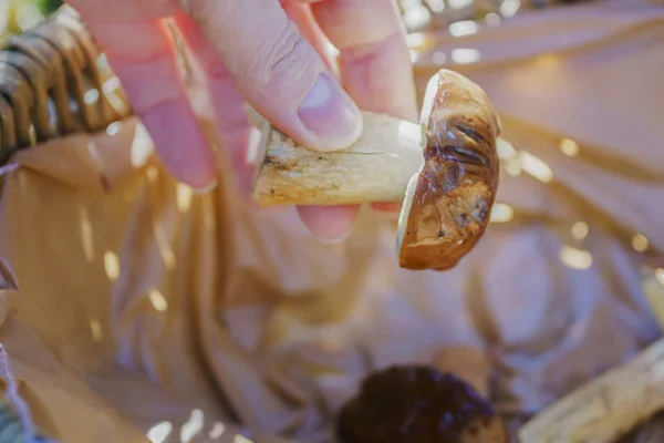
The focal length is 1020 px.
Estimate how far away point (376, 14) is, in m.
0.281
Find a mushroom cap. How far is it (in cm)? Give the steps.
Pixel: (450, 176)
Edge pixels: (433, 267), (466, 79)
Apparent size = √((466 − 433)² + (267 − 79)²) = 191 px
True size ≈ 4.3 cm
Depth = focal length × true size ÷ apparent size = 1020 × 4.3 ÷ 191 = 23.0 cm
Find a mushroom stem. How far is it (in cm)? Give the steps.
Pixel: (339, 167)
Edge pixels: (255, 178), (421, 154)
Apparent size = √((421 − 255)² + (178 − 154)²) = 168 px
True size ≈ 4.1 cm
Depth = focal length × true size ÷ apparent size = 1020 × 4.1 ÷ 168 = 24.9 cm
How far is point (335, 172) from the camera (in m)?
0.248
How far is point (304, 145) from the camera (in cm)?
24.5
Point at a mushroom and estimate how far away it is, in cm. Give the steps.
Pixel: (403, 172)
Edge pixels: (255, 176), (496, 167)
Apparent size = √((496 − 255)² + (176 − 167)²) = 241 px
True size ≈ 5.5 cm
Depth = focal length × true size ÷ apparent size = 1020 × 5.5 ÷ 241 = 23.3 cm
